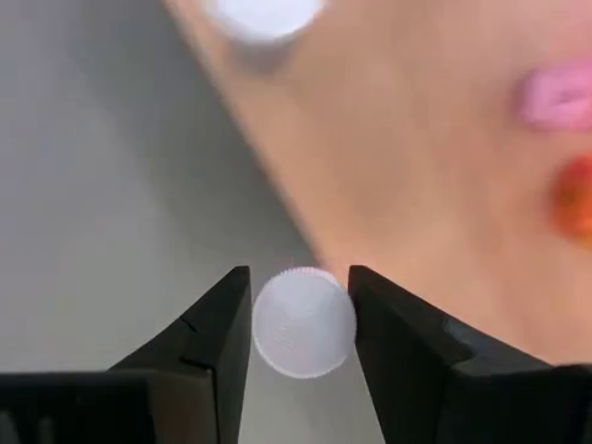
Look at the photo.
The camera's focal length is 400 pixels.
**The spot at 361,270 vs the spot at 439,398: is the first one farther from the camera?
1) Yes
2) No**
1

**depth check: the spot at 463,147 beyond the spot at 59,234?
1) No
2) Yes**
1

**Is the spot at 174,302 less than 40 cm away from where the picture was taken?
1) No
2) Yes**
2

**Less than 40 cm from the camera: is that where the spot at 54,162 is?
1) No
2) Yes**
2

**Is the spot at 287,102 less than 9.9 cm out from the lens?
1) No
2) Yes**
1

